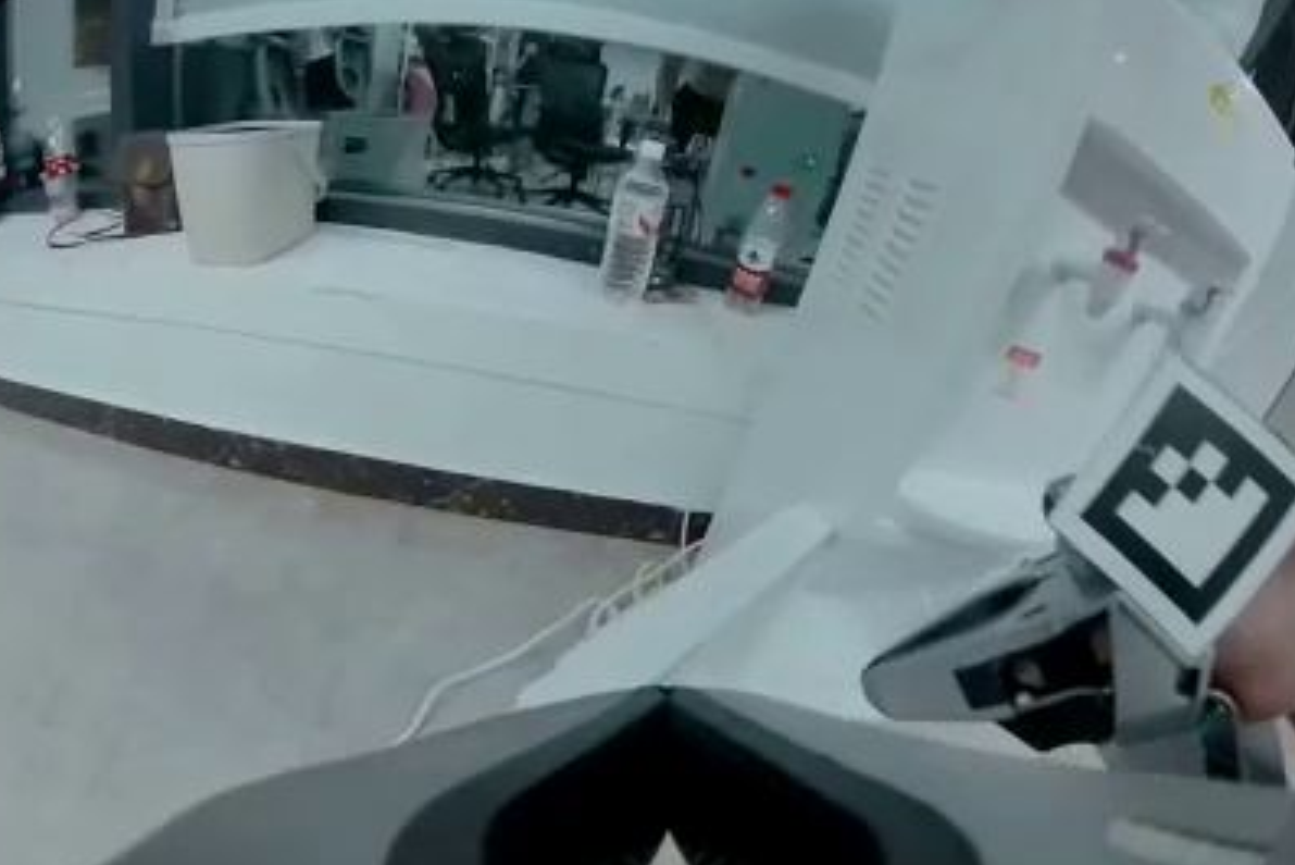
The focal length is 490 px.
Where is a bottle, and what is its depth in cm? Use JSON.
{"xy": [644, 197], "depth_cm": 59.9}
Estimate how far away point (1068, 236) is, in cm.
25.4
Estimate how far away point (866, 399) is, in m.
0.391
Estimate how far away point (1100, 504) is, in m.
0.120
